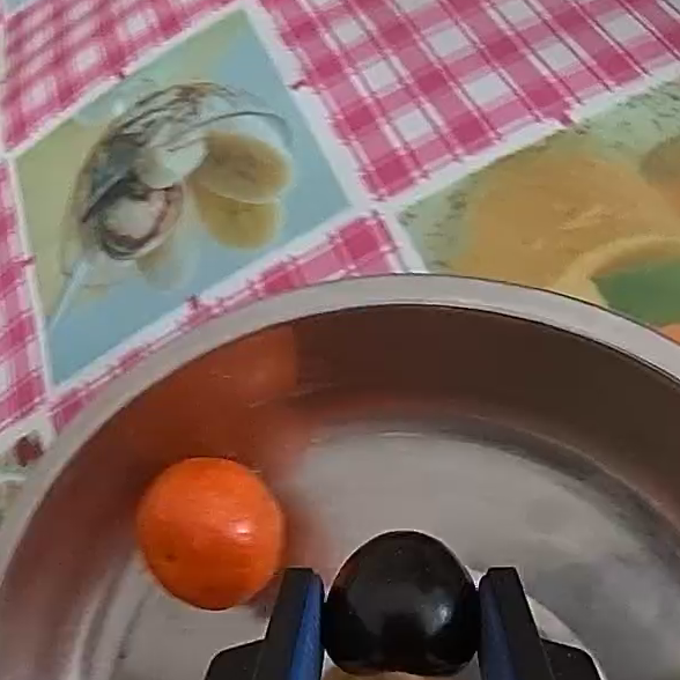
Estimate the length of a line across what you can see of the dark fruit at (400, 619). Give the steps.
True size: about 2.4 cm
Edge pixels: (400, 531), (400, 671)
Size in pixels = 671 - 531 = 140 px
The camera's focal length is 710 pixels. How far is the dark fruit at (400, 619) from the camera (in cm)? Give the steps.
Distance from the camera = focal length * true size / size in pixels = 710 * 2.4 / 140 = 12.2 cm
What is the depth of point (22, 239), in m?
0.24
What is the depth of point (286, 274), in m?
0.20
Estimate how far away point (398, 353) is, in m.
0.16
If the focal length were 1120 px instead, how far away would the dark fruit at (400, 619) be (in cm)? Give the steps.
Distance from the camera = focal length * true size / size in pixels = 1120 * 2.4 / 140 = 19.2 cm
